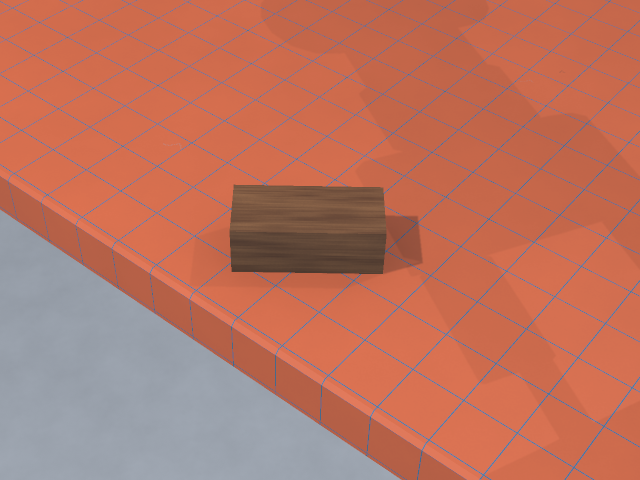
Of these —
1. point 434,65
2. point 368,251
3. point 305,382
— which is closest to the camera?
point 305,382

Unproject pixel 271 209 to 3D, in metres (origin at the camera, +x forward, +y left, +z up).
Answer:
(0.431, 0.021, 0.013)

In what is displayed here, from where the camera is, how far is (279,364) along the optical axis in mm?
408

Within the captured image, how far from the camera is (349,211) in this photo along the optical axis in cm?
43.1

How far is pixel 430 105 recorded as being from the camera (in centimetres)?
52.8

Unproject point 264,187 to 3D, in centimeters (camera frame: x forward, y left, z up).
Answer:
(44.1, 2.4, 2.3)

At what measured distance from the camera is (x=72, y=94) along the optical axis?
0.53m

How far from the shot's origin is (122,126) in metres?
0.51

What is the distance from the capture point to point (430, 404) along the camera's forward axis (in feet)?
1.27

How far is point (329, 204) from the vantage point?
434mm

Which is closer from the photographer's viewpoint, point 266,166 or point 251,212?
point 251,212

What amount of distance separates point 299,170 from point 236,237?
0.08m

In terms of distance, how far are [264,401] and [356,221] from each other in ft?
3.00

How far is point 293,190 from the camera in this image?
1.444ft

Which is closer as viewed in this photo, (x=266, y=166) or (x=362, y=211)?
(x=362, y=211)

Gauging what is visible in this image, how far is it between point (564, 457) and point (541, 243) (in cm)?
11.4

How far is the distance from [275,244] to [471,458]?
12.1 centimetres
